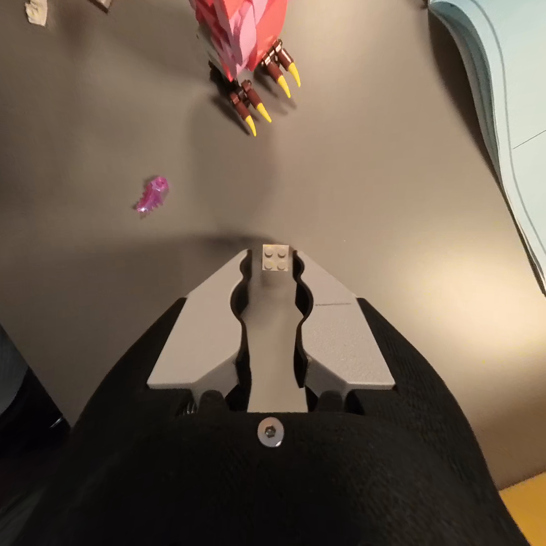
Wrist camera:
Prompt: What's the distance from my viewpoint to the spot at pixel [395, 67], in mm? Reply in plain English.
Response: The spot at pixel [395, 67] sits about 133mm away.

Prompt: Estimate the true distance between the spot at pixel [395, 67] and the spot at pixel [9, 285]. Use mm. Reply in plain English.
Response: ~299mm

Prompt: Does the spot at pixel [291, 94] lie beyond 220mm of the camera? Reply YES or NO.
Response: NO.

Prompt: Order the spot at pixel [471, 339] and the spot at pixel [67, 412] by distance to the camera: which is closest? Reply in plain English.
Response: The closer one is the spot at pixel [471, 339].

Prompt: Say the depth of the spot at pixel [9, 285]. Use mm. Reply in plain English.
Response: Roughly 170mm from the viewpoint.

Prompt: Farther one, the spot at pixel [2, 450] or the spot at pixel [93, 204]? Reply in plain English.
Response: The spot at pixel [2, 450] is further.

